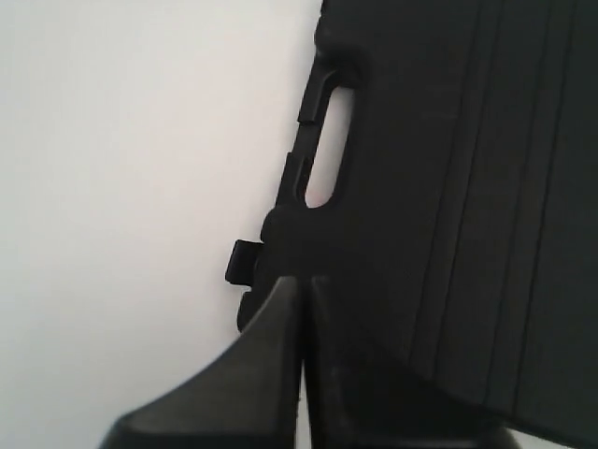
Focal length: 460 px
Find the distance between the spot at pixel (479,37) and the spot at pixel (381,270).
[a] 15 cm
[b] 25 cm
[a] 15 cm
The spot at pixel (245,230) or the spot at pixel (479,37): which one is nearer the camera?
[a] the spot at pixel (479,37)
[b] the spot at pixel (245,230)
[a] the spot at pixel (479,37)
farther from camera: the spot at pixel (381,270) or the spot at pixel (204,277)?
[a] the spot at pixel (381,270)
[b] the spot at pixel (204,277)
[b] the spot at pixel (204,277)
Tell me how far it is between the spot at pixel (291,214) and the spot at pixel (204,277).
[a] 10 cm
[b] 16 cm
[a] 10 cm
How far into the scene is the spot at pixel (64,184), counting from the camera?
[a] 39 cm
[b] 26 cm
[a] 39 cm
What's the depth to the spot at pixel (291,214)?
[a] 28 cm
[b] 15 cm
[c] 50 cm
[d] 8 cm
[a] 28 cm
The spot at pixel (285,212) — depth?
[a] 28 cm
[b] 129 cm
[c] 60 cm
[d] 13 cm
[a] 28 cm
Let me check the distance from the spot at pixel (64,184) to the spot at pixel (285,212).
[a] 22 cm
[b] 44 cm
[a] 22 cm
